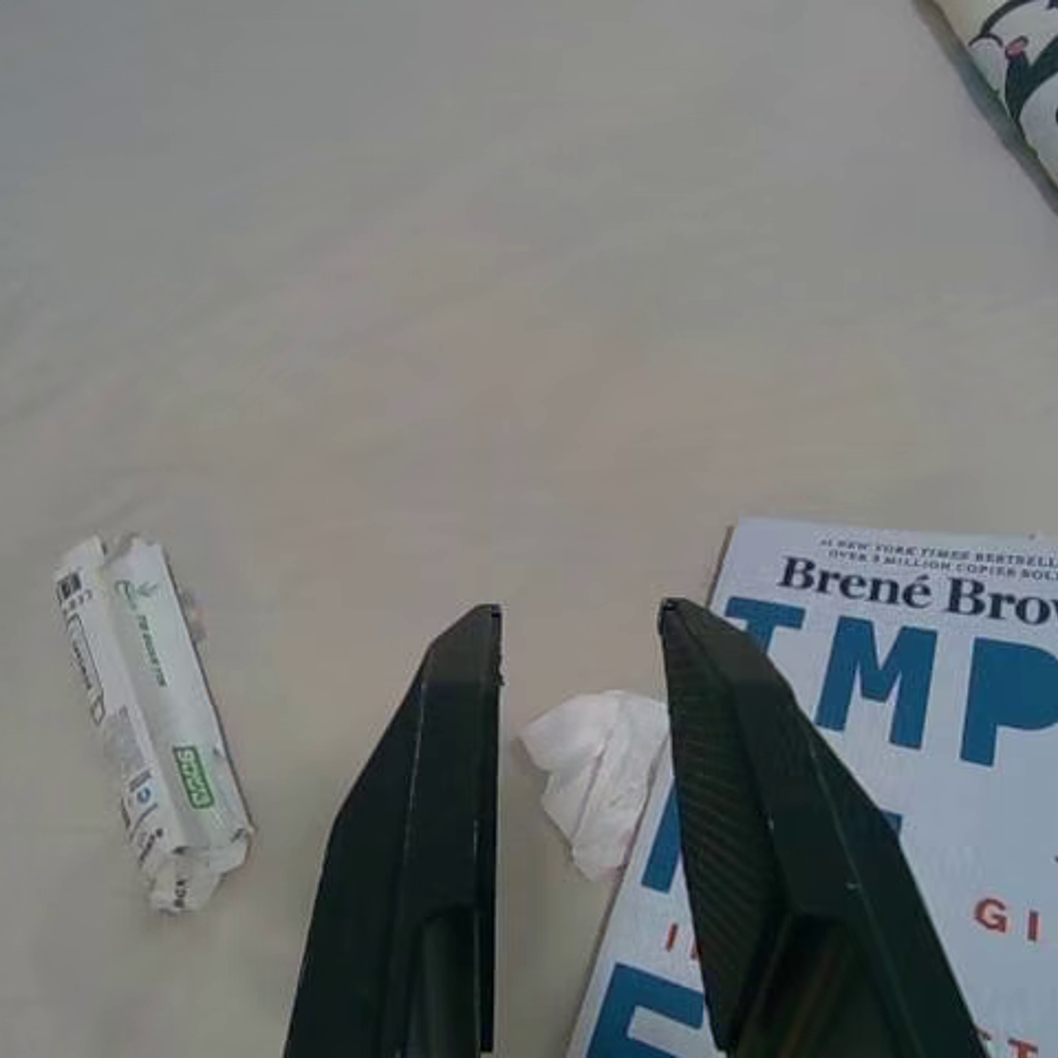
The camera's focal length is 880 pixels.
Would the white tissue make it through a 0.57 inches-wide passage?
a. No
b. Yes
a. No
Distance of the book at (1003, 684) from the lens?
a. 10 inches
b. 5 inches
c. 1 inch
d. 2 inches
a. 10 inches
